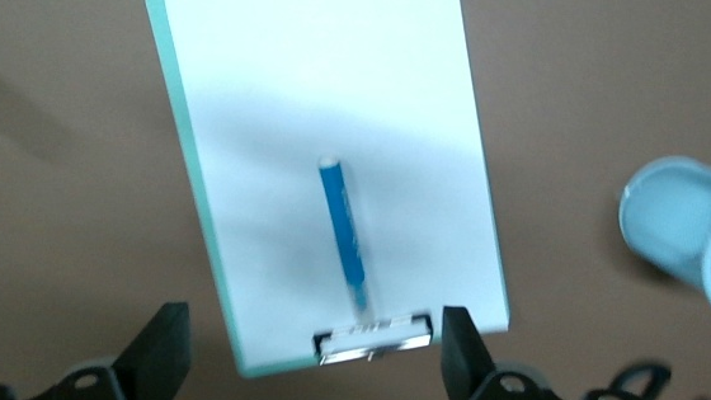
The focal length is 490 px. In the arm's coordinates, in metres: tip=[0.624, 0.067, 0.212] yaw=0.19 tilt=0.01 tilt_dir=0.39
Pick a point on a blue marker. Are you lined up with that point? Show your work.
Blue marker: pixel (330, 170)
Going straight down, the gripper lands at: (331, 193)
Error right in the image ~ -0.001 m
Error up in the image ~ 0.017 m
Image right, in the arm's axes = (cos(yaw), sin(yaw)) = (cos(0.19), sin(0.19)) = (0.982, 0.189)
Image up, in the arm's axes = (-sin(yaw), cos(yaw)) = (-0.189, 0.982)
Move = error right * image right + error up * image up = -0.001 * (0.982, 0.189) + 0.017 * (-0.189, 0.982) = (-0.004, 0.017) m
Goal = tip + move = (0.624, 0.067) + (-0.004, 0.017) = (0.620, 0.084) m
Distance to move = sqrt((-0.004)**2 + 0.017**2) = 0.017 m
Lined up (within 0.02 m)? 0.017 < 0.02, so yes
